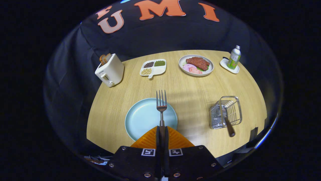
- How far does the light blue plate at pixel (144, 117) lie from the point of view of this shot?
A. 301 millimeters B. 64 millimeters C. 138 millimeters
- A. 301 millimeters
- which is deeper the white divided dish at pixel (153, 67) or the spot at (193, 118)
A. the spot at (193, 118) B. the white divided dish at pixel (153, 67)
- B. the white divided dish at pixel (153, 67)
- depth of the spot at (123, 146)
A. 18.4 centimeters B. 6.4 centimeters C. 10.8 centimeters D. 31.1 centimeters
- B. 6.4 centimeters
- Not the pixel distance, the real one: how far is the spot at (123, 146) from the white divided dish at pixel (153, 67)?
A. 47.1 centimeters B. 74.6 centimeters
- A. 47.1 centimeters
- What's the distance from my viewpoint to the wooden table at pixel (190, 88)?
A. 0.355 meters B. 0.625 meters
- A. 0.355 meters
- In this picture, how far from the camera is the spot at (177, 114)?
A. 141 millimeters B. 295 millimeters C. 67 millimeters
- B. 295 millimeters
